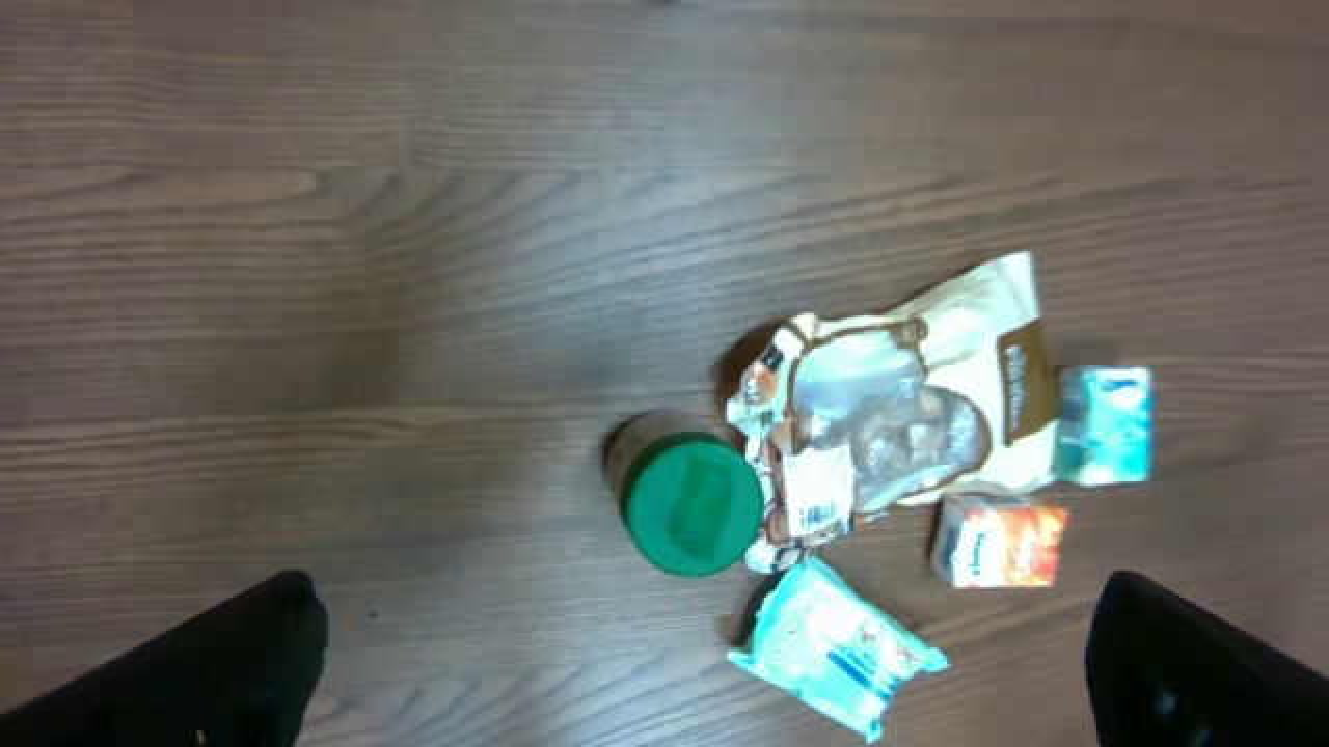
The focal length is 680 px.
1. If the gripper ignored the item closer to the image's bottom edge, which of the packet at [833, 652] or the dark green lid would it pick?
the dark green lid
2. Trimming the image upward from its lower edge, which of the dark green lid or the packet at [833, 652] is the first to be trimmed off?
the packet
